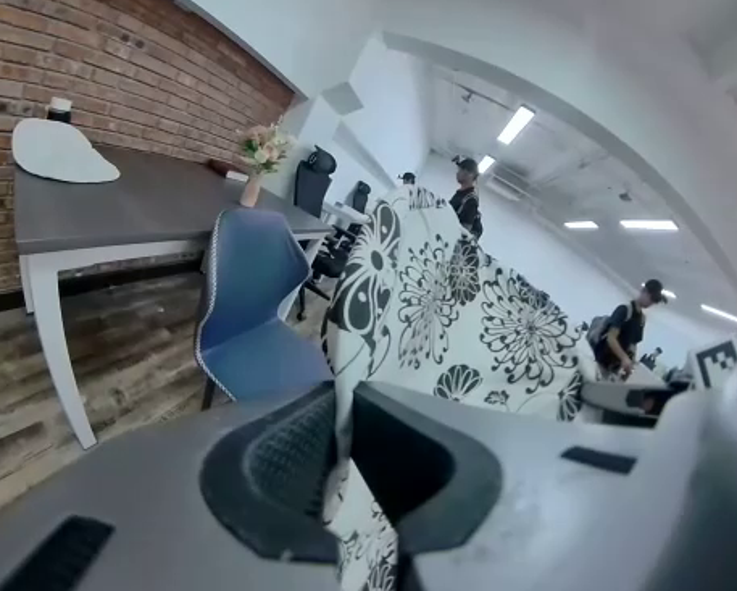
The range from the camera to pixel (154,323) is 943 millimetres.
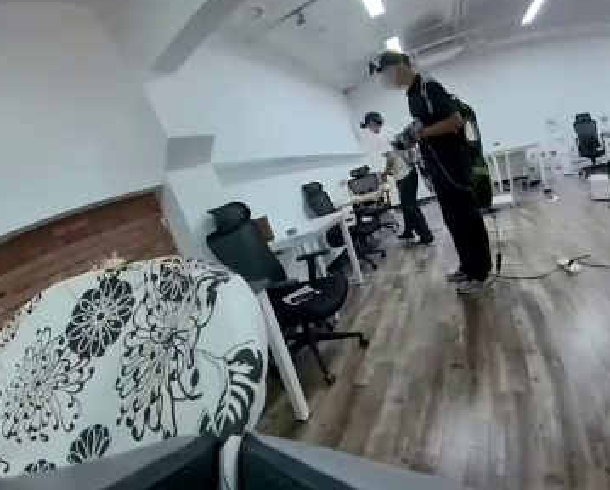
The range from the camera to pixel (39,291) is 775 millimetres.
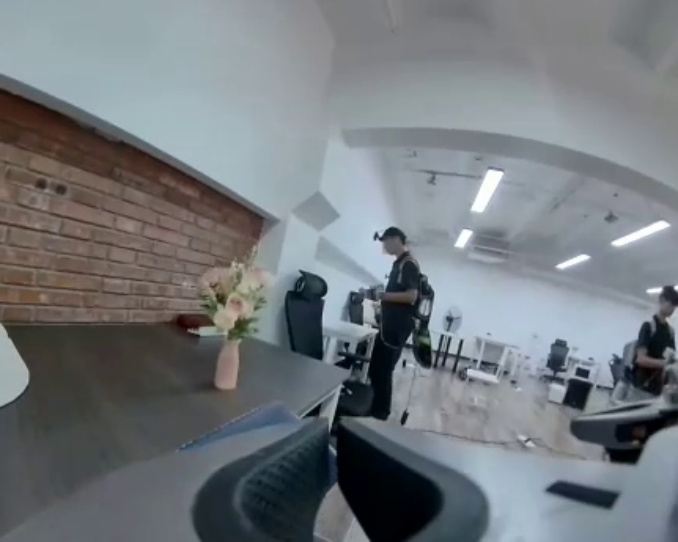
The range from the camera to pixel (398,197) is 4355 millimetres.
